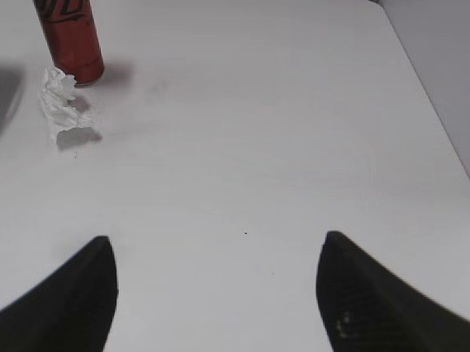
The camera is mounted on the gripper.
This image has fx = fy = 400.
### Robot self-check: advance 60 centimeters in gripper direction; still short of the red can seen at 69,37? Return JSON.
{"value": false}

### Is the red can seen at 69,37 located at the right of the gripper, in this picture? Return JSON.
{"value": false}

